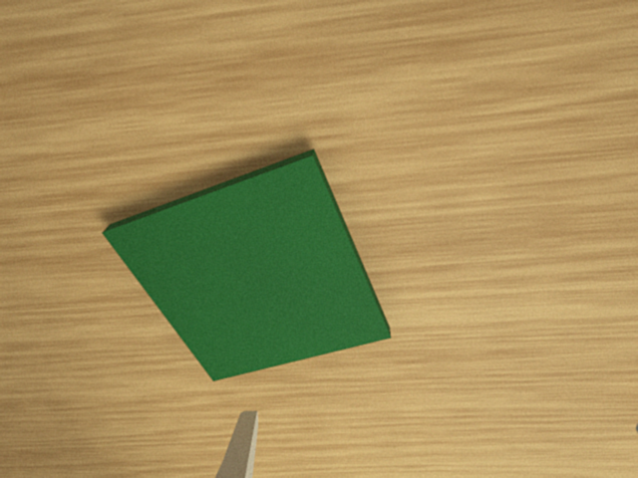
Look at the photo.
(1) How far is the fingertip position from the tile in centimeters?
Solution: 12.3 cm.
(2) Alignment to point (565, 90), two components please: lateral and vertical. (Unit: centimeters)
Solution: Right: 6.3 cm, up: 6.8 cm.
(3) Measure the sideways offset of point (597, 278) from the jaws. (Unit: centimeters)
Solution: Right: 10.3 cm.
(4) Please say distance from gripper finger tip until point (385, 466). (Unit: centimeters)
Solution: 22.3 cm.
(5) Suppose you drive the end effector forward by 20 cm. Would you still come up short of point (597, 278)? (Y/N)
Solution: N.
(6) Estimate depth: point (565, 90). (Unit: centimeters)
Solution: 16.8 cm.
